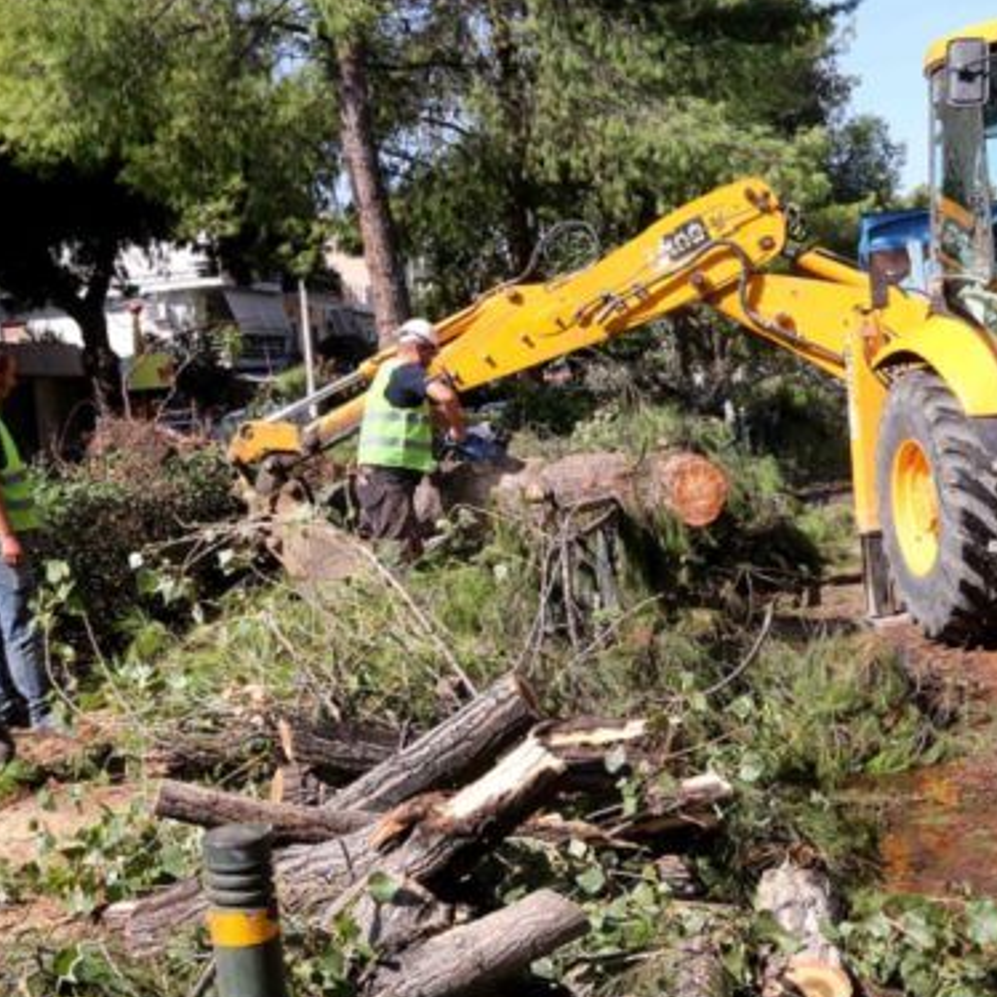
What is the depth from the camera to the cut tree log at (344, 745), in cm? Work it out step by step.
Edge pixels: (278, 736), (398, 747)
Physical size across the view ≈ 36.7 cm
Size in the image = √((398 − 278)² + (747 − 736)²) = 121 px
Focal length ≈ 1700 px
Depth = focal length × physical size ÷ size in the image = 1700 × 36.7 ÷ 121 = 515.6 cm
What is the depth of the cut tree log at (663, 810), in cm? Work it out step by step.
Edge pixels: (613, 839), (731, 781)
Physical size across the view ≈ 38.5 cm
Size in the image = √((731 − 613)² + (839 − 781)²) = 131 px
Depth = focal length × physical size ÷ size in the image = 1700 × 38.5 ÷ 131 = 499.6 cm
